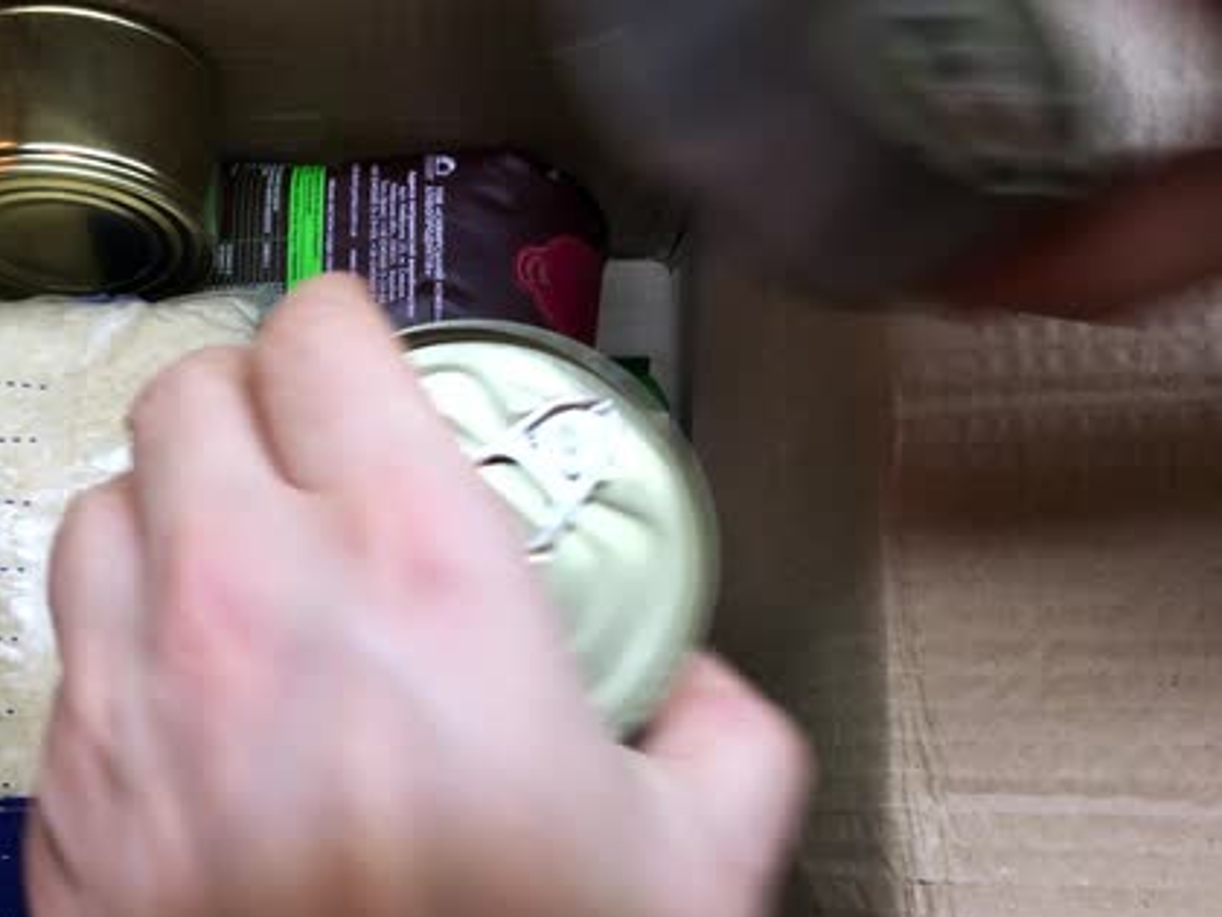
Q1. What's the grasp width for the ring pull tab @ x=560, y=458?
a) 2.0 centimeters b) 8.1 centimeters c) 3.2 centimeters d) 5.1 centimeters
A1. a)

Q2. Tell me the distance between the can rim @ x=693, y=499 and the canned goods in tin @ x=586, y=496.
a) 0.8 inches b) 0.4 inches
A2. a)

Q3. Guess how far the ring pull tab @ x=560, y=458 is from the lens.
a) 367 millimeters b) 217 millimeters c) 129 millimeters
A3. a)

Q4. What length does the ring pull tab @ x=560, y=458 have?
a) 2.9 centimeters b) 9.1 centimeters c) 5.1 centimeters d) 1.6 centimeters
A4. a)

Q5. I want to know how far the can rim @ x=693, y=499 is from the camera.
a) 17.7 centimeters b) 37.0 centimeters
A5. b)

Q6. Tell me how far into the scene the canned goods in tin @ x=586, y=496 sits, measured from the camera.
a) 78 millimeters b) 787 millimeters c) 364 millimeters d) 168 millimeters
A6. c)

